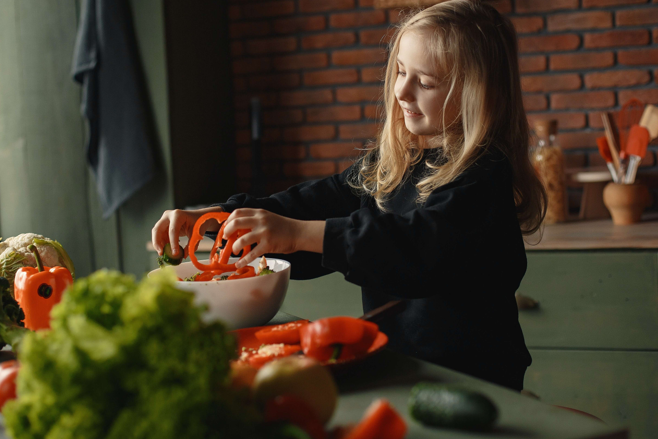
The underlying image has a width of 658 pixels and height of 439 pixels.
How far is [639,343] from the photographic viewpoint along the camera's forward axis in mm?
2008

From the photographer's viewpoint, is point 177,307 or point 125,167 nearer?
point 177,307

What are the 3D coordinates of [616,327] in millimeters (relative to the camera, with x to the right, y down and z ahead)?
(813, 304, 2022)

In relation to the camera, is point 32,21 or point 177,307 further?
point 32,21

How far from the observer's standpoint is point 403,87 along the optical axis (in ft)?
4.41

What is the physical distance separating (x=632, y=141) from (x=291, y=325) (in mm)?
1687

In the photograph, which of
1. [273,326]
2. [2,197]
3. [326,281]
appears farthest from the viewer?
[2,197]

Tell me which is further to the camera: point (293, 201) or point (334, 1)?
point (334, 1)

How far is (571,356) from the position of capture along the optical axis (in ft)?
6.76

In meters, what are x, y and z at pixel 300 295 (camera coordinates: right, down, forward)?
(-0.09, 0.24, 2.26)

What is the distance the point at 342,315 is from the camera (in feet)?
7.39

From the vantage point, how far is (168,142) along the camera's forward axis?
2436mm

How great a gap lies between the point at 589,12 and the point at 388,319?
5.49ft

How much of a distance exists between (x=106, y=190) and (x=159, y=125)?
29 cm

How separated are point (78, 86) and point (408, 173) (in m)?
1.54

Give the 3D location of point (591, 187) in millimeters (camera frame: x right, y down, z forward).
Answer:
(899, -108, 2440)

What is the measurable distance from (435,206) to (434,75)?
12.7 inches

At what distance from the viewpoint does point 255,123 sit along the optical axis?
2.68 meters

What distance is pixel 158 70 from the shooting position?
243 cm

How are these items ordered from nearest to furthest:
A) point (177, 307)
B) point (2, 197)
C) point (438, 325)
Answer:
point (177, 307)
point (438, 325)
point (2, 197)

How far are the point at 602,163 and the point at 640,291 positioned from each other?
2.31 feet

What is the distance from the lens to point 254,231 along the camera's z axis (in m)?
1.04

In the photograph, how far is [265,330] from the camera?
103cm
